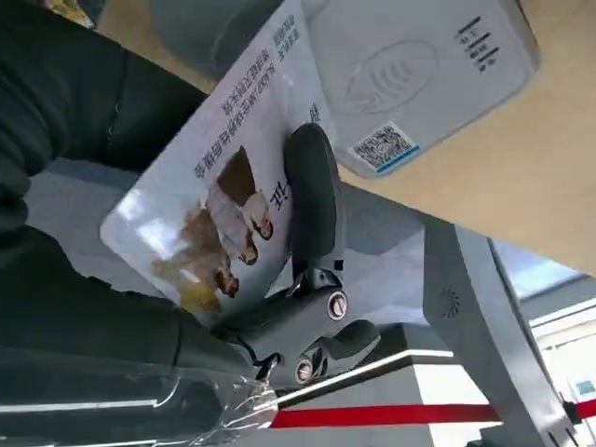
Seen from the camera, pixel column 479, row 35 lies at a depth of 5 inches.
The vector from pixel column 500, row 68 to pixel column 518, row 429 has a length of 46 inches.
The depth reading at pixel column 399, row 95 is 6 inches.
